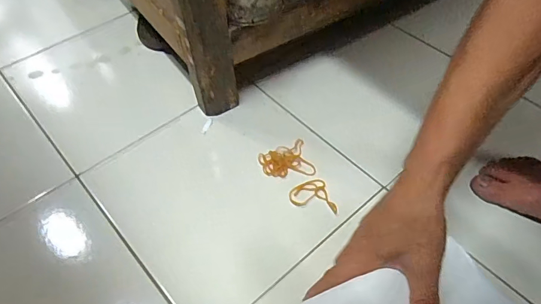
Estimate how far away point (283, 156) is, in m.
0.546
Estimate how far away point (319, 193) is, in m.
0.525
